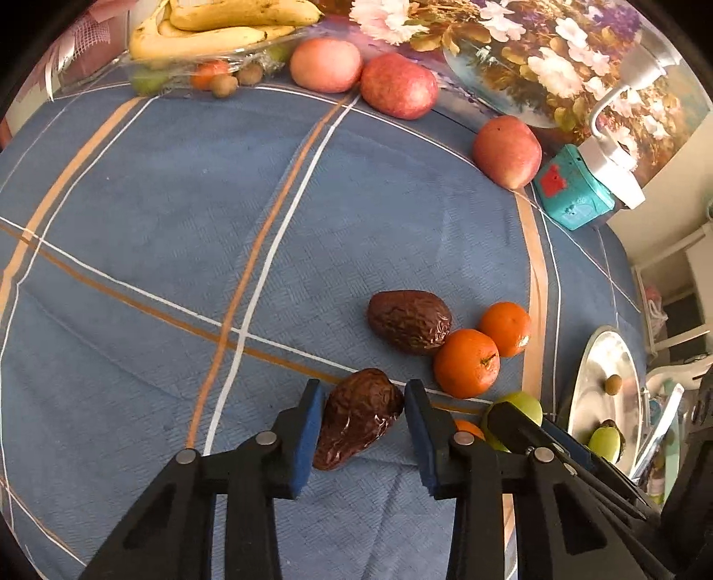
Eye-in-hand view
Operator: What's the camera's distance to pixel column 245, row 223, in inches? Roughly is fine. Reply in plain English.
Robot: The estimated depth of pixel column 245, row 223 from the camera is 6 in.
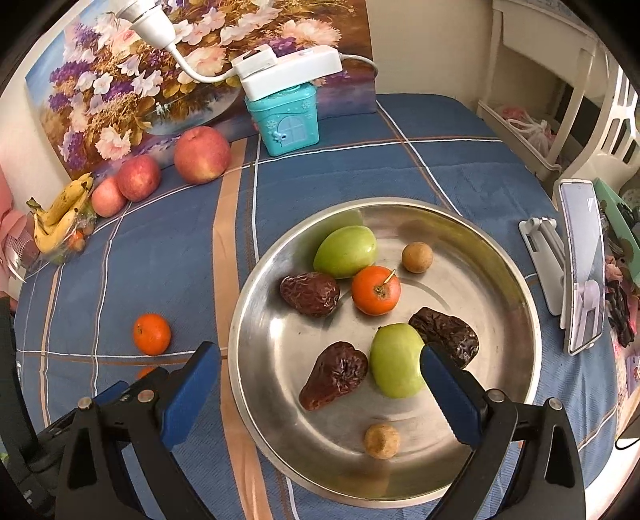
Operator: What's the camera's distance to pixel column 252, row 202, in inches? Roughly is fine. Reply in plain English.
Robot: The estimated depth of pixel column 252, row 202 from the camera is 9 in.
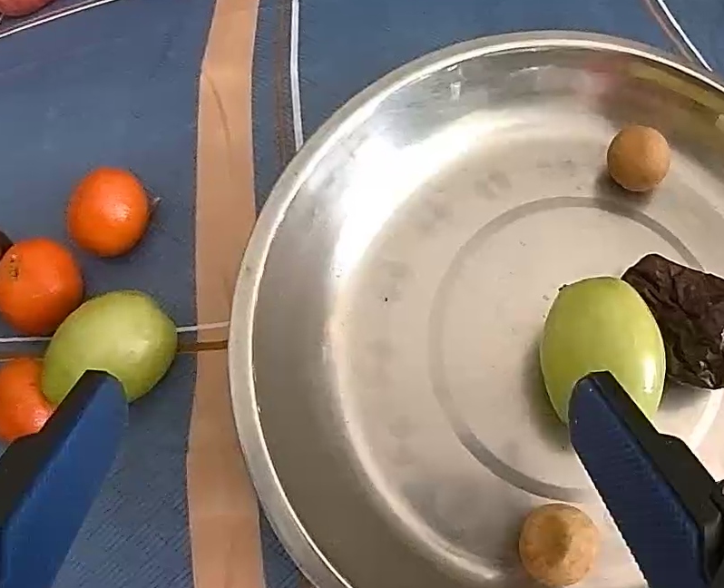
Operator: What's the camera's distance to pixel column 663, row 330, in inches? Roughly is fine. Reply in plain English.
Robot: The estimated depth of pixel column 663, row 330 from the camera is 6 in.
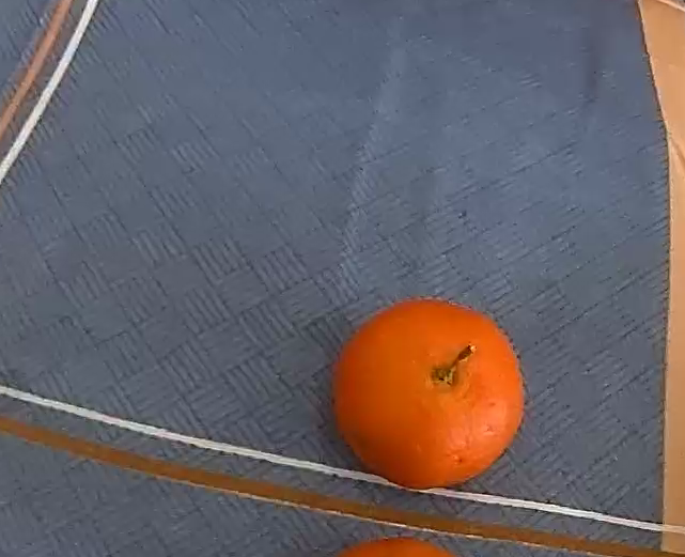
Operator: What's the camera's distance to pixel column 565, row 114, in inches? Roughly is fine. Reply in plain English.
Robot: The estimated depth of pixel column 565, row 114 from the camera is 8 in.
